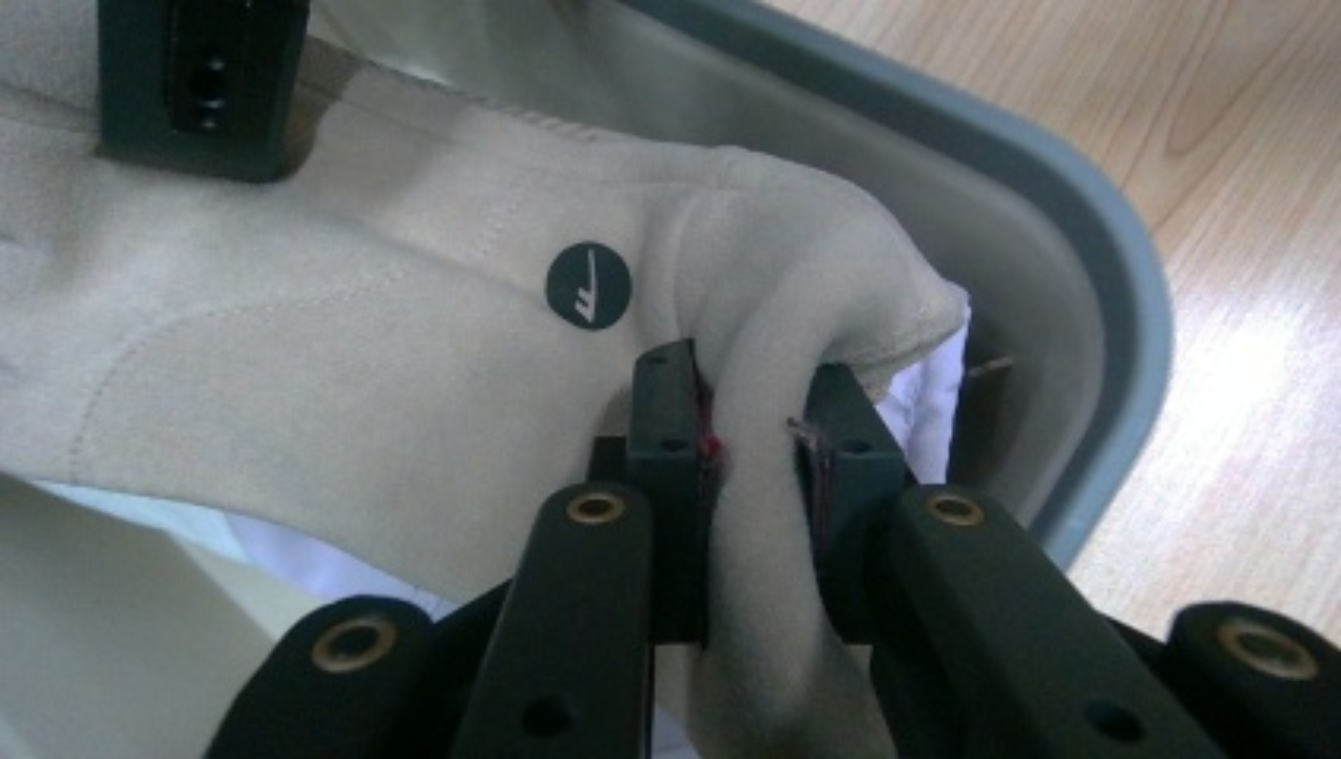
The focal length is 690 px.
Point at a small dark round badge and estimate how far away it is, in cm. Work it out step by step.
Position in the image: (589, 286)
Edge pixels: (548, 287), (630, 287)
Span in pixels = 630 - 548 = 82 px
Real span ≈ 1.3 cm
Depth = focal length · real span / span in pixels = 690 · 1.3 / 82 = 10.9 cm
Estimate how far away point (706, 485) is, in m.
0.08
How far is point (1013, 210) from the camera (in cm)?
11.9
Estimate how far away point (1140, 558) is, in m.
0.17
